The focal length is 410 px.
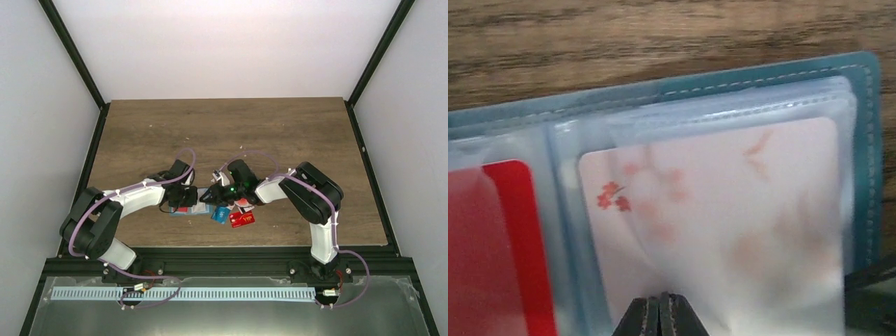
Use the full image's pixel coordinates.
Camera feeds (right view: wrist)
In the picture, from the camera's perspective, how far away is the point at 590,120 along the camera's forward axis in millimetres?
84

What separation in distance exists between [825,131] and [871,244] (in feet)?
0.170

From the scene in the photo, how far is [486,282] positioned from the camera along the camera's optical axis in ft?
0.270

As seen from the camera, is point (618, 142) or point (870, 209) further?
point (870, 209)

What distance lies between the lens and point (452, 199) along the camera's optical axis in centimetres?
7.7

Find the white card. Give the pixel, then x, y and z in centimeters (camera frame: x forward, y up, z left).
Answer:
(736, 200), at (9.0, -0.7, -1.4)

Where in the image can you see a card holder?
(868,148)

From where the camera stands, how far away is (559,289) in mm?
89

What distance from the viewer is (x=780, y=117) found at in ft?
0.290

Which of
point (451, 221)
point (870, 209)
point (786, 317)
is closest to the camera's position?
point (451, 221)

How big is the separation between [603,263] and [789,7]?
7.5 cm

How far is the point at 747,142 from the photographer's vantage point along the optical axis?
87 mm

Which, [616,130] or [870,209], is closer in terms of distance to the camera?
[616,130]

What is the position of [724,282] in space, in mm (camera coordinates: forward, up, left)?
(93, -26, -12)

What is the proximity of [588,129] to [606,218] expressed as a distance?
0.063 ft

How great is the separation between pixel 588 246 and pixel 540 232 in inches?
0.43

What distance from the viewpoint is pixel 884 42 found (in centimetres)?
11.1

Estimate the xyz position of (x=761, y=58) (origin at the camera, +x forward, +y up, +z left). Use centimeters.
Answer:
(10.0, 2.7, -2.2)

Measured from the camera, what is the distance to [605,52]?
87 mm
